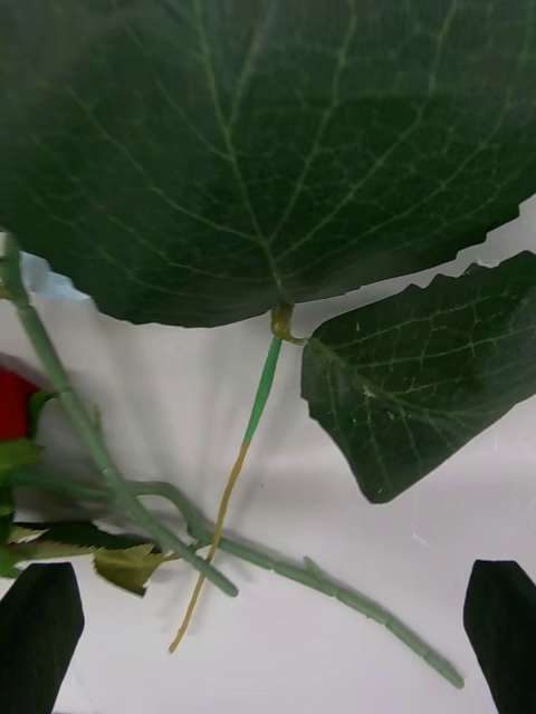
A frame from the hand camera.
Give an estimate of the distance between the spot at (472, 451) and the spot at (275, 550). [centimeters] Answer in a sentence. The real-world distance between the spot at (472, 451) and the spot at (275, 550) is approximately 9.7 cm.
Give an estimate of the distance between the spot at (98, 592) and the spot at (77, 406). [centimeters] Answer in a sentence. The real-world distance between the spot at (98, 592) and the spot at (77, 406) is approximately 12.1 cm.
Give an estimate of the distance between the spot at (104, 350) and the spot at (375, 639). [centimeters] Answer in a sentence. The real-world distance between the spot at (104, 350) and the spot at (375, 639) is approximately 19.6 cm.
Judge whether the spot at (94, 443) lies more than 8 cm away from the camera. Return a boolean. true
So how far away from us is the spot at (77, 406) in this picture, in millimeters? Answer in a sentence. The depth of the spot at (77, 406) is 175 mm.
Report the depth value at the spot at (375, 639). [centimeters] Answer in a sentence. From where the picture was taken, the spot at (375, 639) is about 22.1 cm away.
